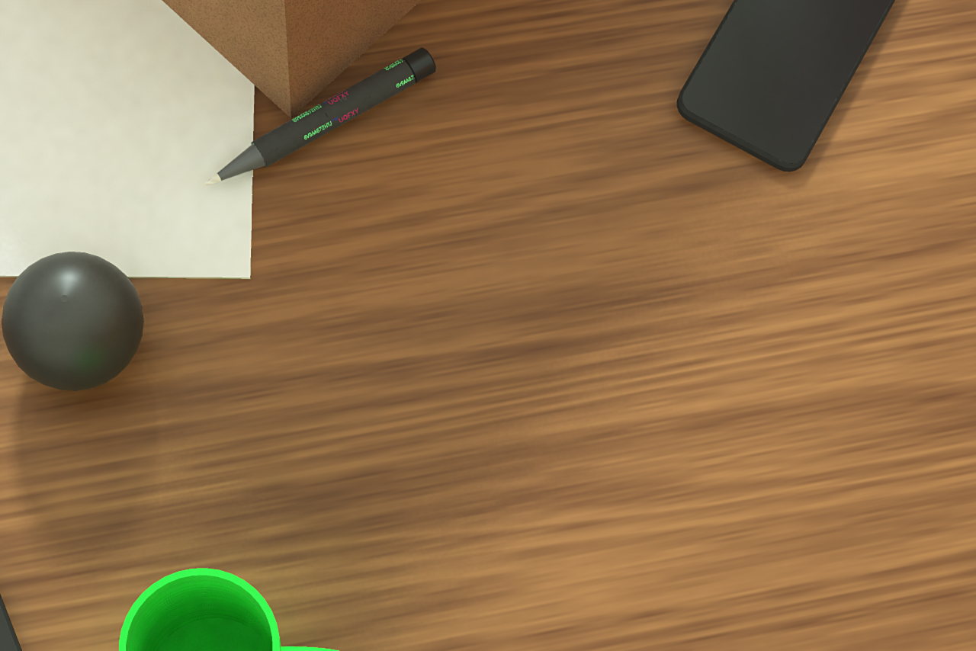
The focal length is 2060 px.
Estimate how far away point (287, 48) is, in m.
0.985
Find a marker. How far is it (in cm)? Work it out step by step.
Position in the image: (330, 114)
Endpoints: (205, 184), (432, 57)
Apparent span = √((432 − 205)² + (184 − 57)²) = 260 px
True span ≈ 13.4 cm
Depth = focal length × true span ÷ apparent span = 2060 × 13.4 ÷ 260 = 106.2 cm
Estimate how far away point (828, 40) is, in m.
1.091
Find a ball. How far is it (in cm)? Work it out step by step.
Position in the image: (72, 321)
Endpoints: (23, 271), (121, 370)
Apparent span = √((121 − 23)² + (370 − 271)²) = 139 px
True span ≈ 6.5 cm
Depth = focal length × true span ÷ apparent span = 2060 × 6.5 ÷ 139 = 96.3 cm
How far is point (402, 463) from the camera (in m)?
1.011
